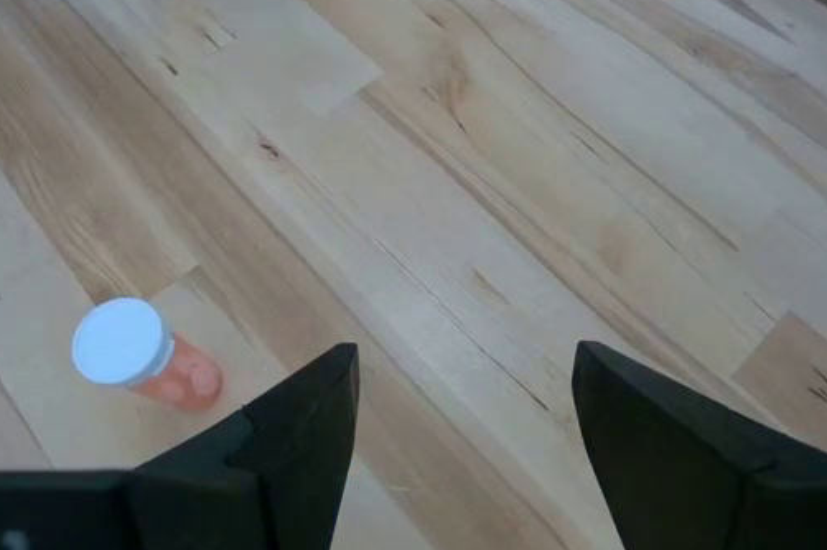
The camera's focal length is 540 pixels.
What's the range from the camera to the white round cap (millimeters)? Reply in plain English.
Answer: About 157 mm.
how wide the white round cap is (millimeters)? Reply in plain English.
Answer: Probably around 27 mm.
